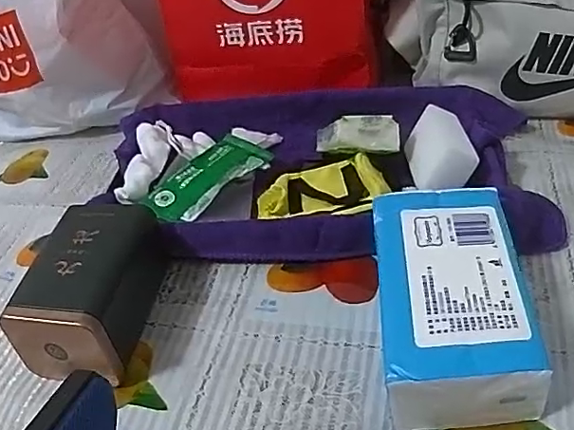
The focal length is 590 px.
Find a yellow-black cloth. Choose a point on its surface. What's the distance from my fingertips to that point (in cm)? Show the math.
Where the fingertips would meet: pixel (364, 370), depth: about 12.9 cm
Yellow-black cloth: pixel (321, 187), depth: about 47.9 cm
Ahead = object depth - fingertip depth = 47.9 - 12.9 = 35.0 cm
Right of the fingertips: about -3.3 cm
Down from the fingertips: about -5.5 cm
Distance = sqrt(ahead^2 + right^2 + down^2) = sqrt(35.0^2 + (-3.3)^2 + (-5.5)^2) = 35.6 cm
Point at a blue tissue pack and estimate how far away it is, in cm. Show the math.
Position in the image: (458, 296)
Edges: (379, 311), (530, 297)
Span in pixels = sqrt((530 - 379)^2 + (311 - 297)^2) = 152 px
Physical span: about 8.7 cm
Distance from the camera = focal length * physical span / span in pixels = 590 * 8.7 / 152 = 33.8 cm
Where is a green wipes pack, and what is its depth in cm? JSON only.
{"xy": [202, 182], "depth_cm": 47.7}
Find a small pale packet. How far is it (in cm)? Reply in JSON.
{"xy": [361, 135], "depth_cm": 47.1}
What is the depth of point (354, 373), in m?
0.359
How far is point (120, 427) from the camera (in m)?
0.325
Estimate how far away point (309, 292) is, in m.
0.414
